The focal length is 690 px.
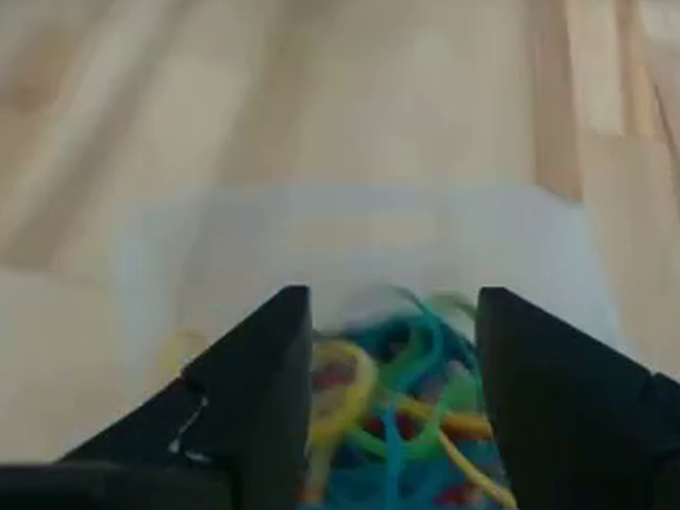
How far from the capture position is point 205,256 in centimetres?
29.6

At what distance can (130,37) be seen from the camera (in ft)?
1.26

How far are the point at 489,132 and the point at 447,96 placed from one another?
3.3 centimetres

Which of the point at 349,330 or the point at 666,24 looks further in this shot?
the point at 666,24

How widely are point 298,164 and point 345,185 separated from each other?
2.6 centimetres

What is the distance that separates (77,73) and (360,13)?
0.16m

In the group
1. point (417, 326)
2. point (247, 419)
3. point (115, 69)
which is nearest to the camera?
point (247, 419)

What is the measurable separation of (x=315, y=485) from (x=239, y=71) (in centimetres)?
24.3

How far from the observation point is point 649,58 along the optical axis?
383 millimetres

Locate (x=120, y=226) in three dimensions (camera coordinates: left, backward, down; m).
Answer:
(0.097, -0.305, -0.013)

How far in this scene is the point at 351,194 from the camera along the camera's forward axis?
1.044ft

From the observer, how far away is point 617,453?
68 millimetres

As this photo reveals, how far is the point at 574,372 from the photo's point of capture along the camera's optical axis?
0.08 m

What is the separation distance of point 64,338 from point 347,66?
202 mm

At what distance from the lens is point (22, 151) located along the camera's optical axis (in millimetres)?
329

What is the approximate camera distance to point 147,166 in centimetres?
32.6

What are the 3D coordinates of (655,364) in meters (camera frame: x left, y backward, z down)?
(-0.122, -0.271, 0.042)

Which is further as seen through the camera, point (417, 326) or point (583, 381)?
point (417, 326)

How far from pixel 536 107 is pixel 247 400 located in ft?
1.06

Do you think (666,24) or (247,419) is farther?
(666,24)

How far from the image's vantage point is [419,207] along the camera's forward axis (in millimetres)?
315

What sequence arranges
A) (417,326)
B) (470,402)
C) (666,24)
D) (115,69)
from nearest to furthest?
(470,402) < (417,326) < (115,69) < (666,24)

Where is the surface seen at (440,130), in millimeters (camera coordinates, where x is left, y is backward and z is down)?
(-51, -344, -63)
